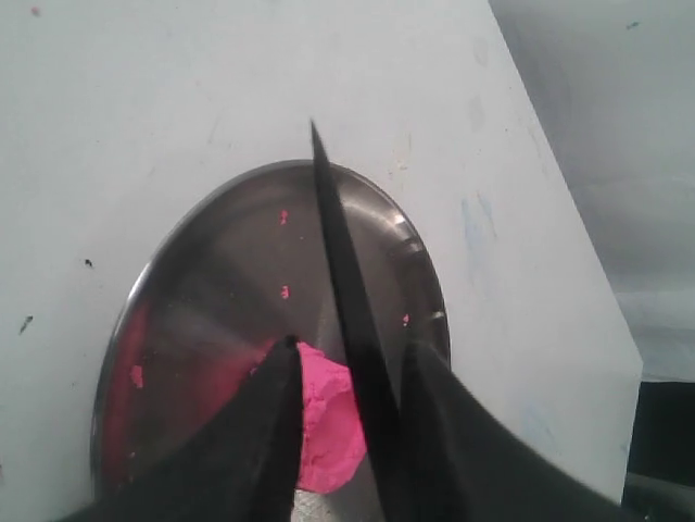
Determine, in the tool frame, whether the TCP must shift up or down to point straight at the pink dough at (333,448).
down

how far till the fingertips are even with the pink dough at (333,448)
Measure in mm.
about 120 mm

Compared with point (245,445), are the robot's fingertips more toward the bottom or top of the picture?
top

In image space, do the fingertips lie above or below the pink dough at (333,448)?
above

